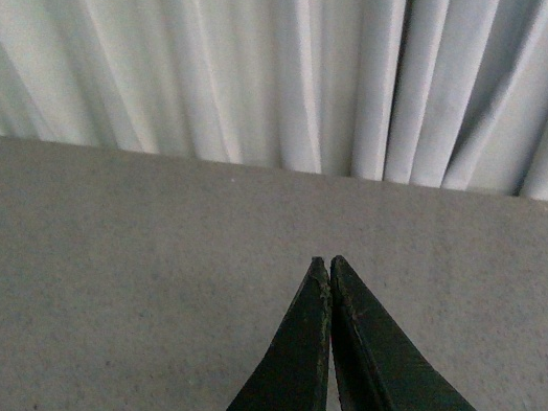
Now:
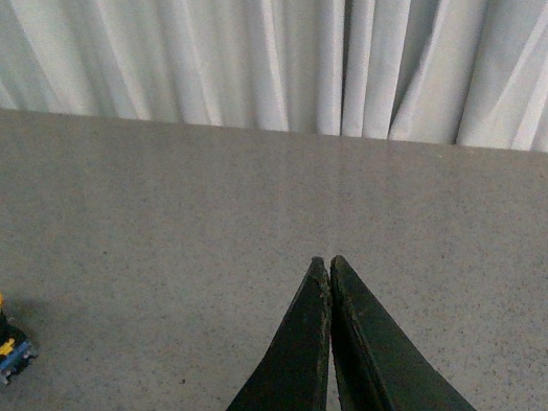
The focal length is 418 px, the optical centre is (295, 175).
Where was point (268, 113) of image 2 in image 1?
[297, 152]
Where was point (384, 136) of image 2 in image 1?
[437, 184]
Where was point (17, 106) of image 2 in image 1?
[3, 132]
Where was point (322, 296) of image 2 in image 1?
on the gripper
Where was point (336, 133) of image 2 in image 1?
[378, 178]
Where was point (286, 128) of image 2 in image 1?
[318, 170]
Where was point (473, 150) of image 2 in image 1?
[545, 204]
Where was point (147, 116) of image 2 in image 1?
[154, 150]
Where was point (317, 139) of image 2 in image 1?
[354, 183]
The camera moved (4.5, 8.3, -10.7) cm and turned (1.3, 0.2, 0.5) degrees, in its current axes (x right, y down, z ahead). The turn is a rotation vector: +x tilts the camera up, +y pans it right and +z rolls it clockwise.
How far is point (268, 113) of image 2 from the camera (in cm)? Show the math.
In image 1: (297, 152)
Lens distortion: small
Corrected for the turn = (297, 152) rotated by (-1.3, -0.2, -0.5) degrees = (295, 161)
Parallax in y = 161 − 113 = 48 px
Pixels from centre = 161 − 175 = -14 px
Depth = (focal length × move down − pixels from centre × move ahead) ÷ parallax = (418 × 8.3 − (-14) × (-10.7)) ÷ 48 = (3469.4 − 149.8) ÷ 48 = 3319.6 ÷ 48 = 69.2 cm
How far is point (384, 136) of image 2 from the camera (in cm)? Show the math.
In image 1: (437, 184)
Lens distortion: small
Corrected for the turn = (437, 184) rotated by (-1.3, -0.2, -0.5) degrees = (436, 192)
Parallax in y = 192 − 136 = 56 px
Pixels from centre = 192 − 175 = 17 px
Depth = (focal length × move down − pixels from centre × move ahead) ÷ parallax = (418 × 8.3 − 17 × (-10.7)) ÷ 56 = (3469.4 − (-181.9)) ÷ 56 = 3651.3 ÷ 56 = 65.2 cm
